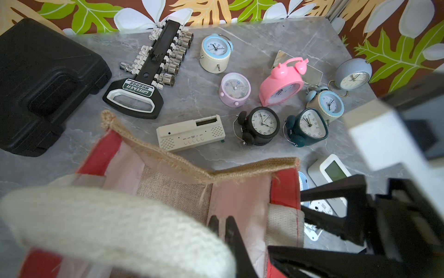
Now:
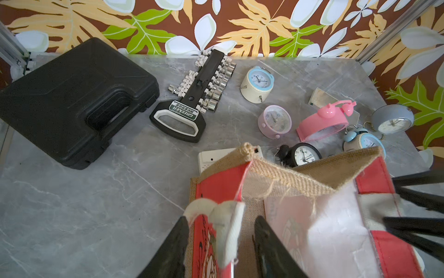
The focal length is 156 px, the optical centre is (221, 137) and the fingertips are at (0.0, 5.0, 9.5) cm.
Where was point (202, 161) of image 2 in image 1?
[160, 136]
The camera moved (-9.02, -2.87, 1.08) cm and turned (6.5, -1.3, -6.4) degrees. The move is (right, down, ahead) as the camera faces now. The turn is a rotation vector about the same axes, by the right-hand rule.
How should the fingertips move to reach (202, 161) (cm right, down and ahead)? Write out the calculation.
Same point in image 1: (160, 136)
Lens distortion: small
Without the rotation = (160, 136) rotated by (-6.5, 1.3, 6.4) degrees = (163, 147)
Shift in x = 163 - 202 = -39 px
Pixels from centre = 163 - 221 = -58 px
Depth = (focal length * move right - pixels from centre * move ahead) / shift = (156 * (-9.02) - (-58) * 1.08) / (-39) = (-1407.12 - (-62.64)) / (-39) = -1344.48 / (-39) = 34.5 cm
Right of the camera: about -4.1 cm
Down from the camera: about 5.0 cm
Offset = (right, down, depth) - fingertips = (-4.1, 5.0, 34.5) - (0.0, 5.0, 9.5) = (-4.1, 0.0, 25.0) cm
Between the fingers? no
